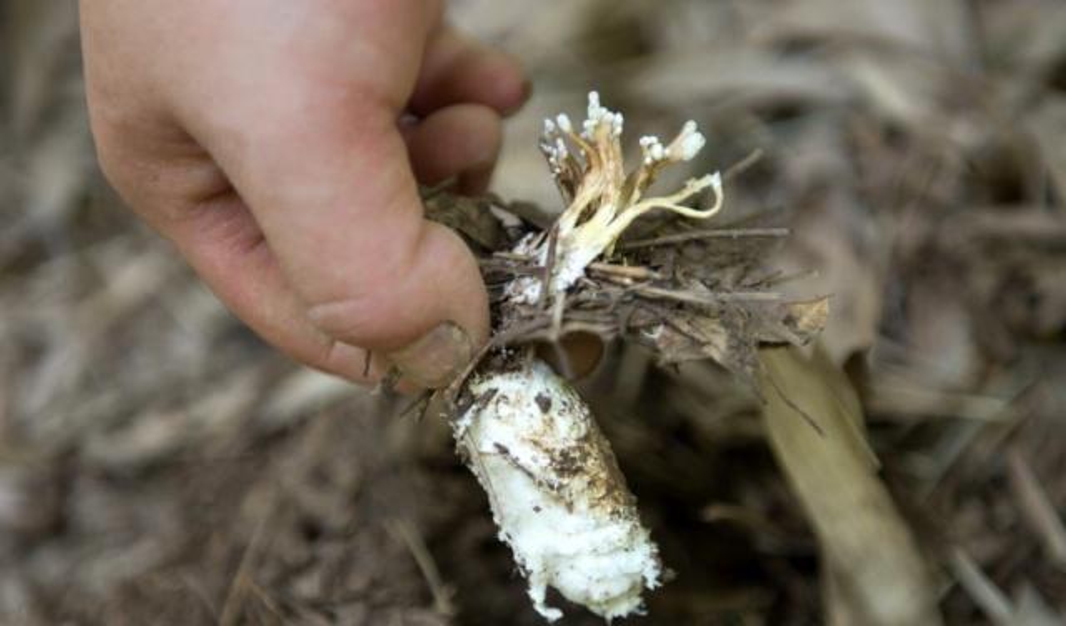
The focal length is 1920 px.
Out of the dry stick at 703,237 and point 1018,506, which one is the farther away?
point 1018,506

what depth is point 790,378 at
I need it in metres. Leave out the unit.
0.343

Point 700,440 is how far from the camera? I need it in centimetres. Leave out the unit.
42.1

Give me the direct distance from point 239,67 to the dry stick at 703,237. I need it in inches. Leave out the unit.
3.7

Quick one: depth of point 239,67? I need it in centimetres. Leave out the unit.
28.2

